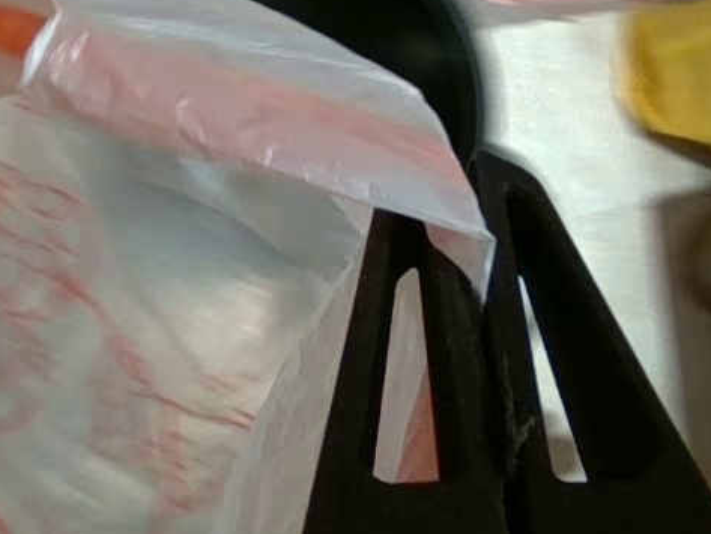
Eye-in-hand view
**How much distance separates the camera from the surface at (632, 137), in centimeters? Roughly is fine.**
The depth of the surface at (632, 137) is 119 centimeters.

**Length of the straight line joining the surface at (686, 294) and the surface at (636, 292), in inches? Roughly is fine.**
Going straight from the surface at (686, 294) to the surface at (636, 292) covers 3 inches.

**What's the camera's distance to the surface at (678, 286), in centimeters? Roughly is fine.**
The distance between the lens and the surface at (678, 286) is 122 centimeters.

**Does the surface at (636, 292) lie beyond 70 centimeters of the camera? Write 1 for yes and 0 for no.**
1

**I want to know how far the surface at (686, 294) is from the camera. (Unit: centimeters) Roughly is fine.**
The surface at (686, 294) lies at roughly 123 centimeters from the camera.

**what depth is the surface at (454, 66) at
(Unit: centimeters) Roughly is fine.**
The surface at (454, 66) sits 72 centimeters from the camera.

